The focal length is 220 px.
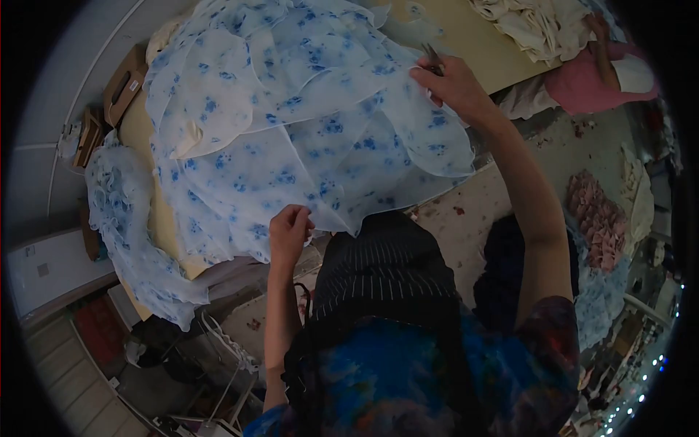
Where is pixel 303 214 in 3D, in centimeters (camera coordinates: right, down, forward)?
(-8.1, -2.4, 41.1)

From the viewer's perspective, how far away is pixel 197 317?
1.446 metres

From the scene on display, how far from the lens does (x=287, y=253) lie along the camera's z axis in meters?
0.373

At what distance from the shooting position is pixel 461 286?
1363 mm

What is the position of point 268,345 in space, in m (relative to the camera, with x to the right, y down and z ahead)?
(-0.150, 0.224, 0.364)

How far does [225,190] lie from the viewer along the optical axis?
0.436 metres

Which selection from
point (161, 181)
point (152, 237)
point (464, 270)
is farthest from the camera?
point (464, 270)

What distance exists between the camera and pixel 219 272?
800mm

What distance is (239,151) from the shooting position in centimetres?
41.2

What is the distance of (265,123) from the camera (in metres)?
0.376

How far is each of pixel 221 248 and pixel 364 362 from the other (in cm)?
51.3

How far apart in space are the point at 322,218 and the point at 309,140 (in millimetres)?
188

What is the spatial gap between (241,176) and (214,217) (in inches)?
5.90

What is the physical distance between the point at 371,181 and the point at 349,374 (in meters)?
0.457

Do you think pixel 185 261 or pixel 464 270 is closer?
pixel 185 261

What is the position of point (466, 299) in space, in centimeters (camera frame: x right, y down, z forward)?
(86.0, 52.5, 139.8)

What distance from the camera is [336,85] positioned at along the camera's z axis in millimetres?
302

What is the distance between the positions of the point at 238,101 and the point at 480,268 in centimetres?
156.9

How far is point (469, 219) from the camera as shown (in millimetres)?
1268

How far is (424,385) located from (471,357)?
0.052 metres

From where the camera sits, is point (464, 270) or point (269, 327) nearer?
point (269, 327)

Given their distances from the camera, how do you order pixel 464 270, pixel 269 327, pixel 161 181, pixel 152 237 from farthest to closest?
1. pixel 464 270
2. pixel 152 237
3. pixel 161 181
4. pixel 269 327
